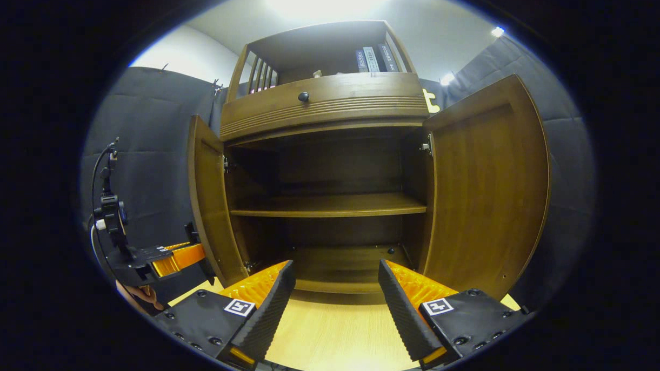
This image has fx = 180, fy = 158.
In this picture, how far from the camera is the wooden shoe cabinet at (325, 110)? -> 361 mm
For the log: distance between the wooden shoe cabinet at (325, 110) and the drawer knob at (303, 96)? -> 66 mm
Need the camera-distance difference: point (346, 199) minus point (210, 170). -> 206 mm
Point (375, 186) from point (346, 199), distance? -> 242 mm
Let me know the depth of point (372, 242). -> 771 mm
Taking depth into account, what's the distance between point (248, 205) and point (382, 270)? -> 521 mm
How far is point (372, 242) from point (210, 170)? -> 742 mm
